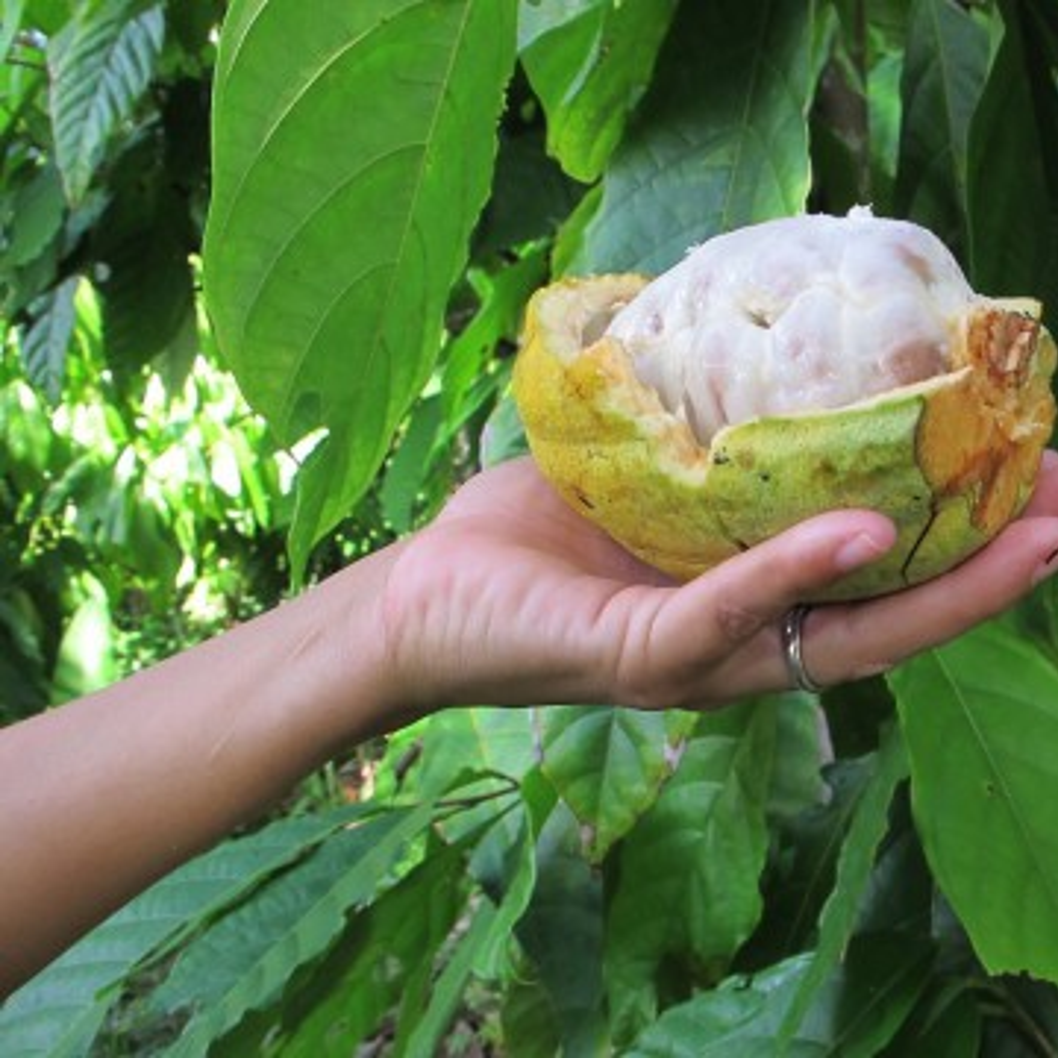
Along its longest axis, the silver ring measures 19 millimetres.
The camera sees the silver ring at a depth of 565 millimetres.
